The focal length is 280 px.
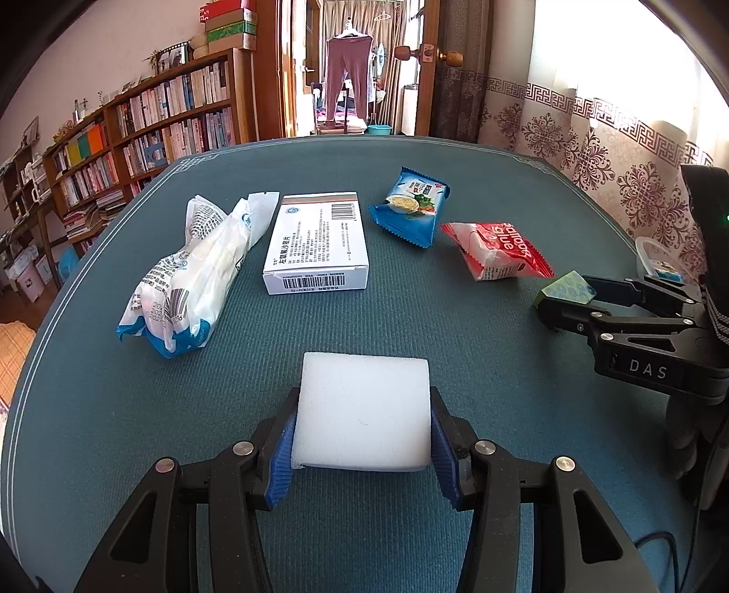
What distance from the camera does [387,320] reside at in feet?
0.53

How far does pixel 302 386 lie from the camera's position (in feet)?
0.34

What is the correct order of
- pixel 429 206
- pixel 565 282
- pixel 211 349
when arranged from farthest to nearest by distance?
pixel 429 206 → pixel 565 282 → pixel 211 349

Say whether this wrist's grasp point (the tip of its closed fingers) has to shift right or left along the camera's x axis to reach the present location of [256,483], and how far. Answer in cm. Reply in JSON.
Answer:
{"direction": "left", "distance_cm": 3.1}

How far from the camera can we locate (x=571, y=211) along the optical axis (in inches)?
11.63

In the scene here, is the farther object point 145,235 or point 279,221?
point 145,235

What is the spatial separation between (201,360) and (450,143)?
521 mm

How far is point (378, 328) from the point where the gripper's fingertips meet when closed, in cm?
4.2

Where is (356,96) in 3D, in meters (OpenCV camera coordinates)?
(-0.102, -2.104, 2.011)

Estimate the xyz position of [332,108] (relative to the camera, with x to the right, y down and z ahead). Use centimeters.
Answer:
(-34.2, -212.5, 221.6)

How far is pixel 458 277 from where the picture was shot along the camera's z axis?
0.19 m

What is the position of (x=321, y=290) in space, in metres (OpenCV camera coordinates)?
(-0.028, -0.019, 0.172)

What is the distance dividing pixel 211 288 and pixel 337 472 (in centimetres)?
11.0

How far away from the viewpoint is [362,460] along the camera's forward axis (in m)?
0.09

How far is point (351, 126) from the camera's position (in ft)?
8.54

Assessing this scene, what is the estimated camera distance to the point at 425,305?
170 millimetres

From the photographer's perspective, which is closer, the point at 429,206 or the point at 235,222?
the point at 235,222

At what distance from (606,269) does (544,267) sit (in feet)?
0.45

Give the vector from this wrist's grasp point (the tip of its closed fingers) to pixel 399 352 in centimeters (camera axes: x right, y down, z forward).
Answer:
(1.8, -1.8, 1.8)

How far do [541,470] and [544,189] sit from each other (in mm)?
422

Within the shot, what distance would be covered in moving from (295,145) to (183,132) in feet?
3.79

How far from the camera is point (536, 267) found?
169 mm

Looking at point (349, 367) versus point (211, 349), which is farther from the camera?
point (211, 349)

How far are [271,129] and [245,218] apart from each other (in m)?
1.39

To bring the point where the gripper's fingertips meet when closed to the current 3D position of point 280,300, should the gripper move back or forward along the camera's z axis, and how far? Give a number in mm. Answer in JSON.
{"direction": "forward", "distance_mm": 38}

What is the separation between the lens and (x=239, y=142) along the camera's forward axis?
97.9 centimetres

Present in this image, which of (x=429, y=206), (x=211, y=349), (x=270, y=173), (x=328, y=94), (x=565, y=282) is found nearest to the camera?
(x=211, y=349)
